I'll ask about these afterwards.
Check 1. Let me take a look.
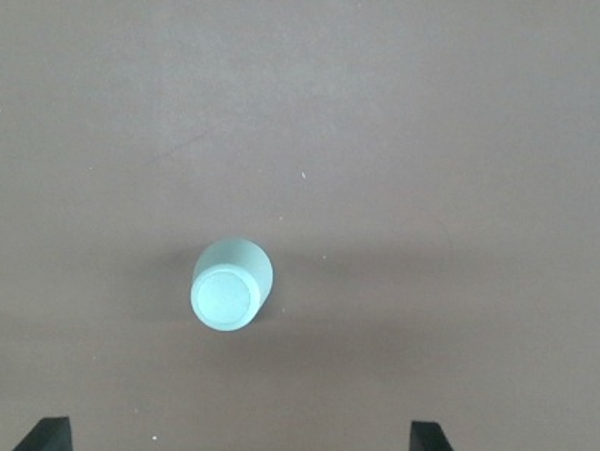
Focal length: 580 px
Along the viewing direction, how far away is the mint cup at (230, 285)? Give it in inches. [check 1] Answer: 17.9
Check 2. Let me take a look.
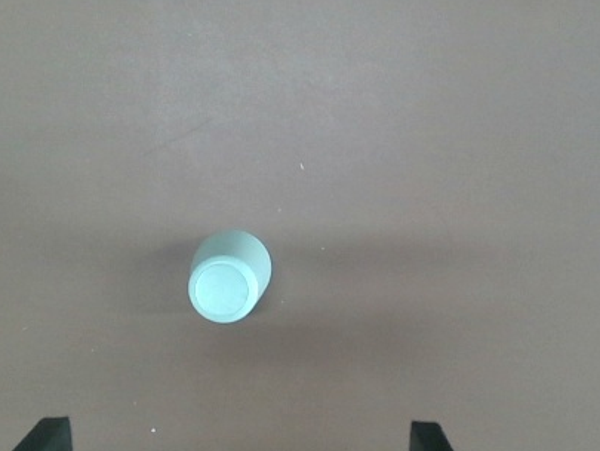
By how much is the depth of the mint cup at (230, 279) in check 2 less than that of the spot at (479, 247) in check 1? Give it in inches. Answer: 3.6
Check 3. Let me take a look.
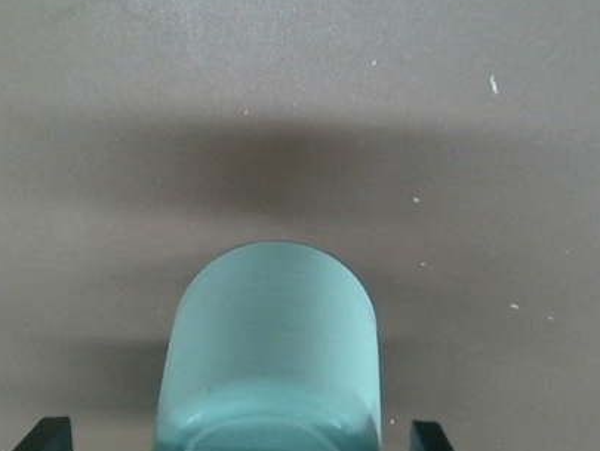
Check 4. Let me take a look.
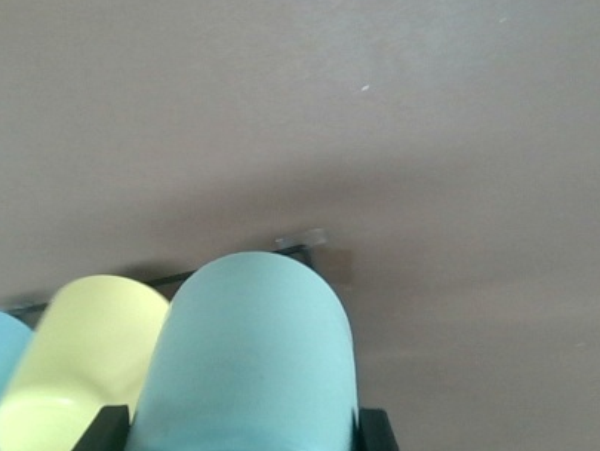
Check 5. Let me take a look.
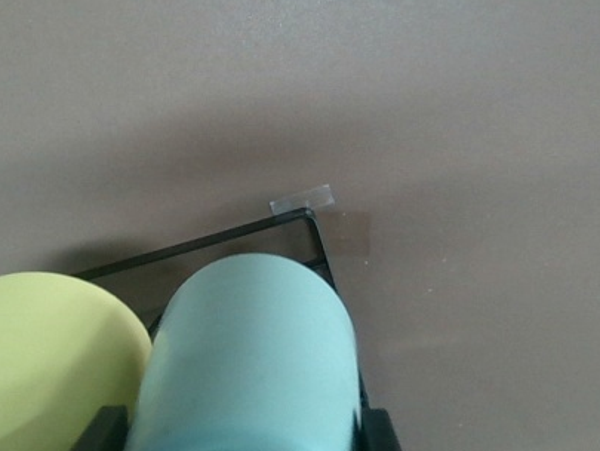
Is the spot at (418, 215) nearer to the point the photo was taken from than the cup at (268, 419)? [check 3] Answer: No.
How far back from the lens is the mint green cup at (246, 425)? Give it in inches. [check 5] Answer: 4.9
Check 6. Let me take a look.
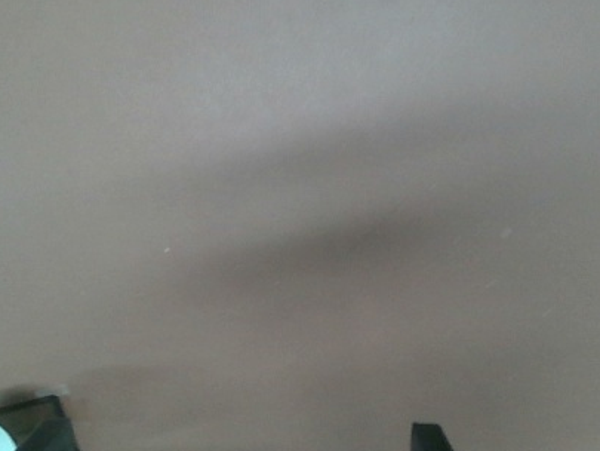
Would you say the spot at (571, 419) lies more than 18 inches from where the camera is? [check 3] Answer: No.
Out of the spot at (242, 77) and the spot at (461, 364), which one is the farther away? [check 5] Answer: spot at (461, 364)
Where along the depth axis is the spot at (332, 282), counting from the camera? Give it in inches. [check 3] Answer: 7.2
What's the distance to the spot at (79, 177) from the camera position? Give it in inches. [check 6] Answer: 18.9
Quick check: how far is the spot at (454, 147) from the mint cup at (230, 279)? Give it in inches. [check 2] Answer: 9.5
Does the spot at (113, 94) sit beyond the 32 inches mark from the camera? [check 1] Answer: No.
